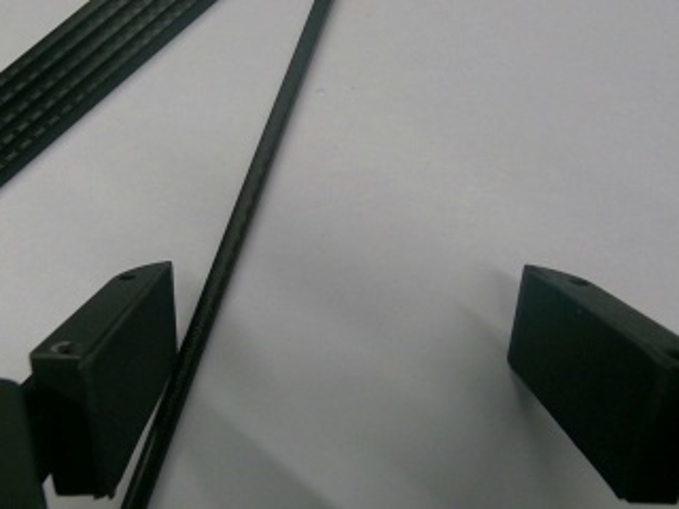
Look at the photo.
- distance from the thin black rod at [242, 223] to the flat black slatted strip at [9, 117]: 2.9 inches
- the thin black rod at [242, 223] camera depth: 4.7 inches
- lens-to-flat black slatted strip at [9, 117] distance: 4.8 inches
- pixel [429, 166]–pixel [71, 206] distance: 3.8 inches
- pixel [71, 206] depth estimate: 4.6 inches
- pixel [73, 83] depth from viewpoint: 5.0 inches
